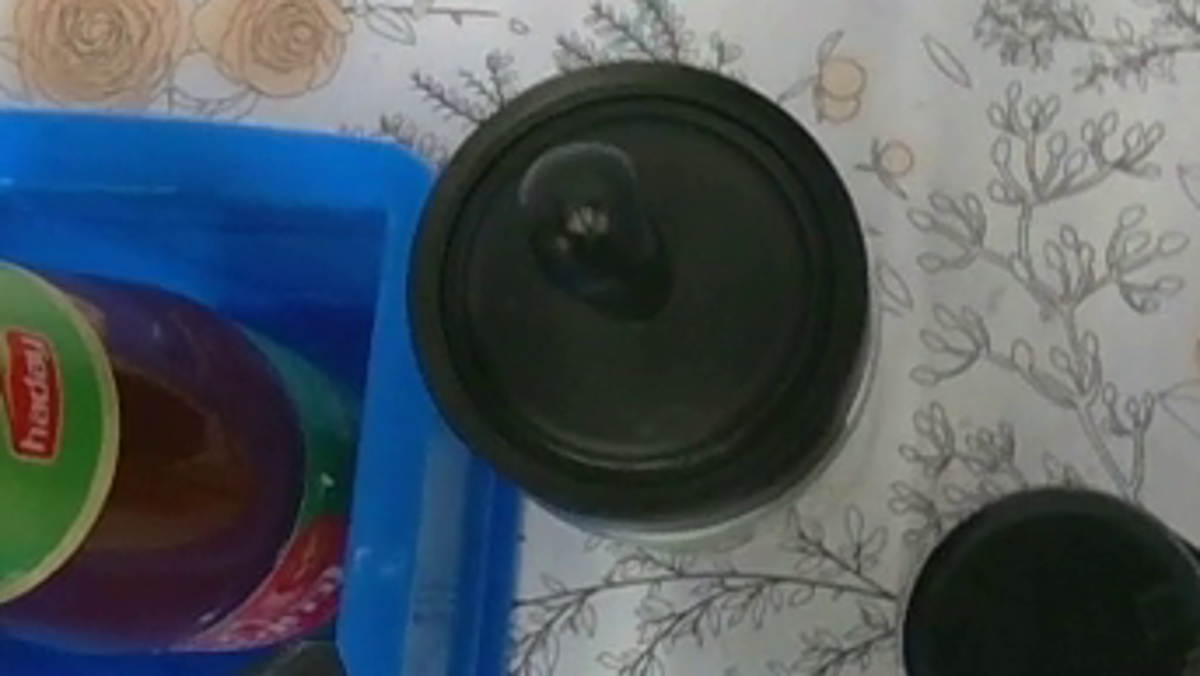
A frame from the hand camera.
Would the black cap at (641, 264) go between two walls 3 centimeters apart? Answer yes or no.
no

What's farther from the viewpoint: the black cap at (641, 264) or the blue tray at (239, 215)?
The blue tray is further.

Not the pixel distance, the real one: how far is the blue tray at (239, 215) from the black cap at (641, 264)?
Close to 9.8 centimeters.

